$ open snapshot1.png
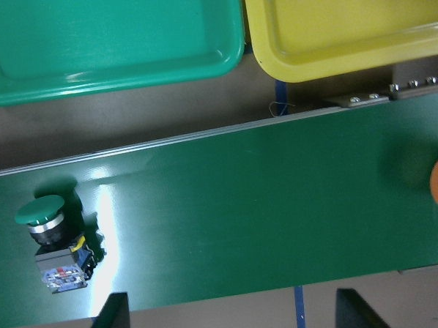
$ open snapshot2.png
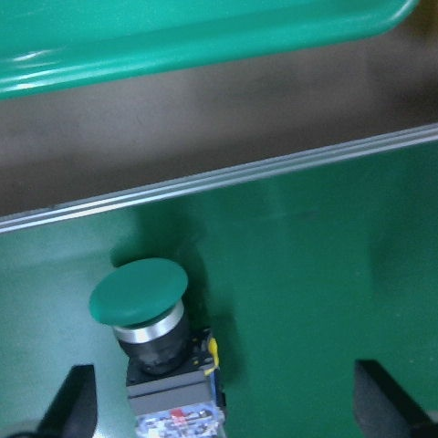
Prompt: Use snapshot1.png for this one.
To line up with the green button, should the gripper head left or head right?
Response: Left.

